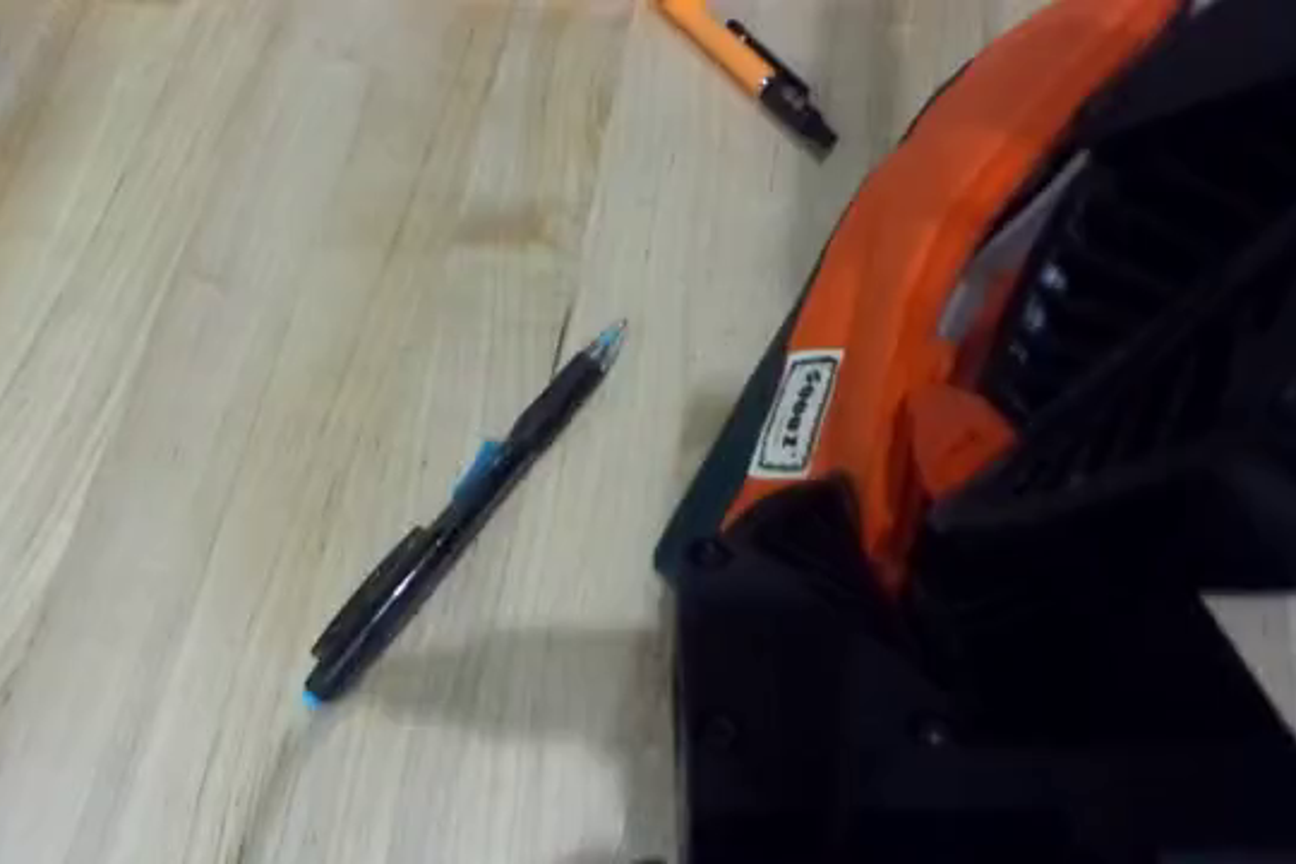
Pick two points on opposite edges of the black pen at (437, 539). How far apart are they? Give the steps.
Physical size ≈ 14.4 cm
Edges: (305, 699), (617, 321)
Size in the image = √((617 - 305)² + (699 - 321)²) = 490 px
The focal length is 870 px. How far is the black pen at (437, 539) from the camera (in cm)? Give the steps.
Distance = focal length × physical size / size in the image = 870 × 14.4 / 490 = 25.6 cm
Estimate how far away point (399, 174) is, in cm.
31.2
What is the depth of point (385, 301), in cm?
29.5
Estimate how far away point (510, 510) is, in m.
0.269
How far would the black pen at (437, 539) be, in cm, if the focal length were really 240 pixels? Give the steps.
Distance = focal length × physical size / size in the image = 240 × 14.4 / 490 = 7.1 cm
